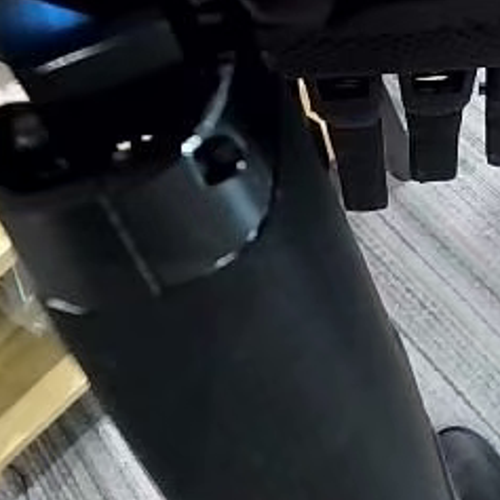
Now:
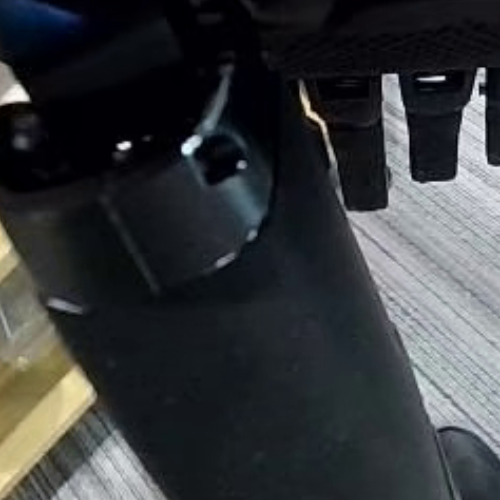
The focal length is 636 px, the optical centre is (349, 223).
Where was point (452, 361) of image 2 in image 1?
[467, 359]
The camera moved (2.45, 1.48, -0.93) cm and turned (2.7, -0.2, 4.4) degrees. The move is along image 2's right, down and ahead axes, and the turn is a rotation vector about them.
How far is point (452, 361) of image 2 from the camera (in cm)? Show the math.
In image 1: (467, 359)
Lens distortion: small
Corrected for the turn = (467, 359) rotated by (-2.7, 0.2, -4.4) degrees = (482, 381)
Disparity in x = 482 - 452 = 30 px
Pixels from centre = 482 - 349 = 133 px
Depth = (focal length * move right - pixels from centre * move ahead) / disparity = (636 * 2.45 - 133 * (-0.93)) / 30 = (1558.2 - (-123.69)) / 30 = 1681.89 / 30 = 56.1 cm
